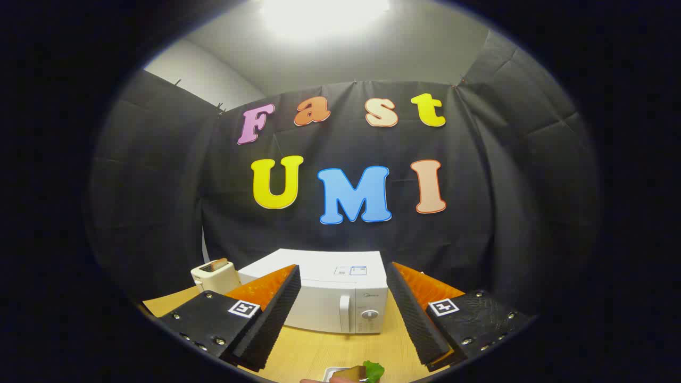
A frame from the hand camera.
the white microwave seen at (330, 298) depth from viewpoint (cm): 34.5
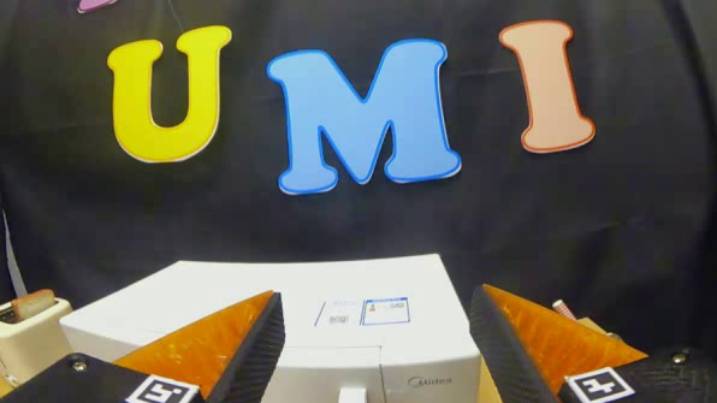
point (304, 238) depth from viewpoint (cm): 69.8
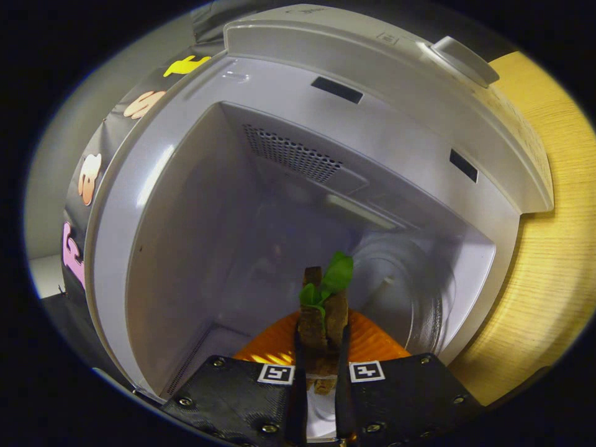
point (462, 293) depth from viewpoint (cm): 8.9
